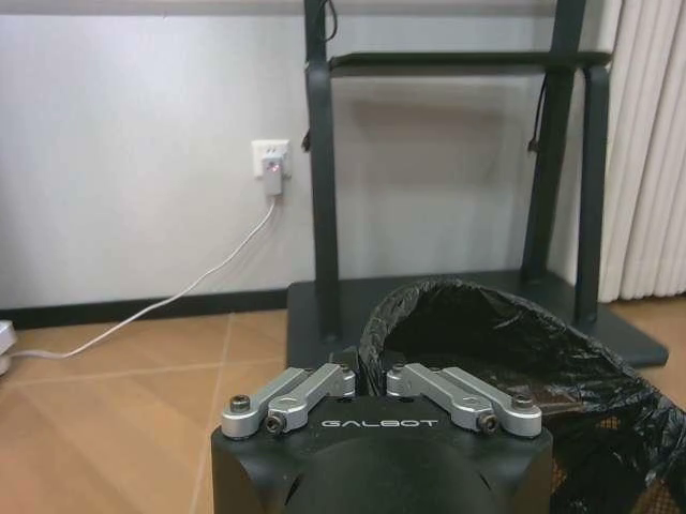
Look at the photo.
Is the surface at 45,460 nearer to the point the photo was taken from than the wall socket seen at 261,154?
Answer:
yes
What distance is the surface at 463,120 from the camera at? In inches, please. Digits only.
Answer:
40.1
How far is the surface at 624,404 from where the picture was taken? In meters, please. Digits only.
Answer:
0.261
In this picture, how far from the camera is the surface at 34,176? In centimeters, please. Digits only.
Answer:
92.1
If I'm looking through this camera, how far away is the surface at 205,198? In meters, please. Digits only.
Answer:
0.993
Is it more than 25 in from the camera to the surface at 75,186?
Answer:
yes
